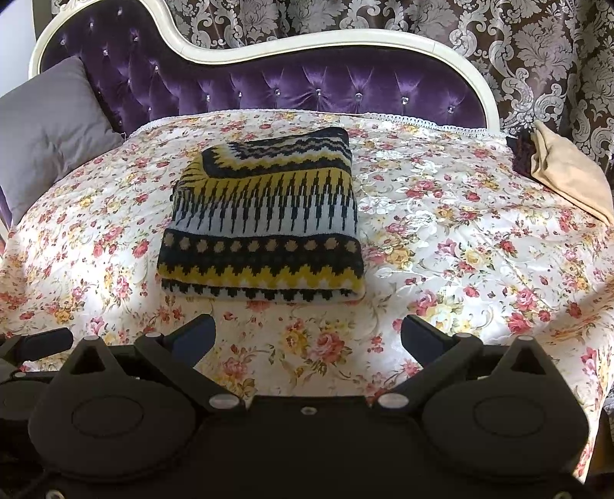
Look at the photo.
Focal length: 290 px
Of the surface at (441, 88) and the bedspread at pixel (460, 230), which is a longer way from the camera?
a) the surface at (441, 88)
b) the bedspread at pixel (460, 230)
a
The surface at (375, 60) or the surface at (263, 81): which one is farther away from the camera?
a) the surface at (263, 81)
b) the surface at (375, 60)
a
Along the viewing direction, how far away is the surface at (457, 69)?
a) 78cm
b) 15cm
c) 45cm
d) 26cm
c
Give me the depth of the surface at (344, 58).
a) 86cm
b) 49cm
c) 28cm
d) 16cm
b
